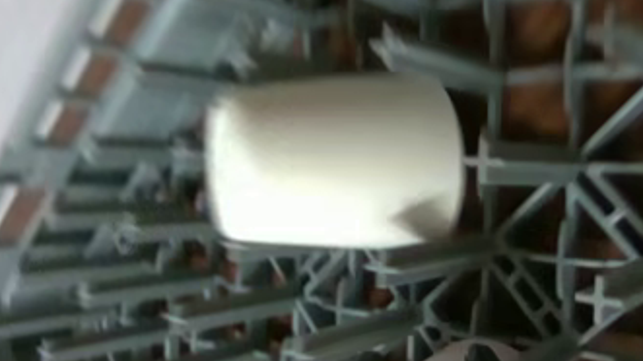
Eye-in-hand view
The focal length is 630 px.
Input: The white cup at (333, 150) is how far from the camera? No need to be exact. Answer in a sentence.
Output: The white cup at (333, 150) is at a depth of 22 cm.
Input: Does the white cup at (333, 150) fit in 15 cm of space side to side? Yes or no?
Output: Yes
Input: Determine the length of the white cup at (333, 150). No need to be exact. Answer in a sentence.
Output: The longest measurement of the white cup at (333, 150) is around 9 cm.
